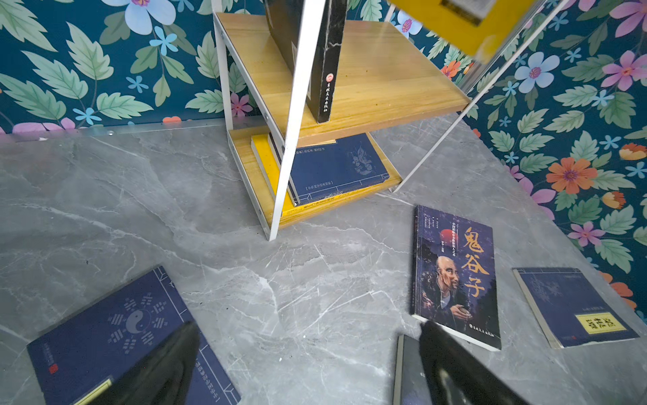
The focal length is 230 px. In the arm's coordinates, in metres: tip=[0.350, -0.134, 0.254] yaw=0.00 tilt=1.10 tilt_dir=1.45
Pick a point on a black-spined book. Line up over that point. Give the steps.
Black-spined book: at (455, 277)
Where the gripper would land: (264, 365)
Error right in the image ≈ 0.318 m
Error up in the image ≈ 0.119 m
Image right, in the arm's axes = (cos(yaw), sin(yaw)) = (cos(0.00), sin(0.00)) = (1.000, 0.000)
Image up, in the arm's axes = (-sin(yaw), cos(yaw)) = (0.000, 1.000)
Move = error right × image right + error up × image up = 0.318 × (1.000, 0.000) + 0.119 × (0.000, 1.000) = (0.318, 0.119) m
Target = tip + move = (0.350, -0.134) + (0.318, 0.119) = (0.668, -0.015) m
Distance to move = √(0.318² + 0.119²) = 0.340 m
Already lined up (within 0.02 m)? 0.340 ≥ 0.02, so no
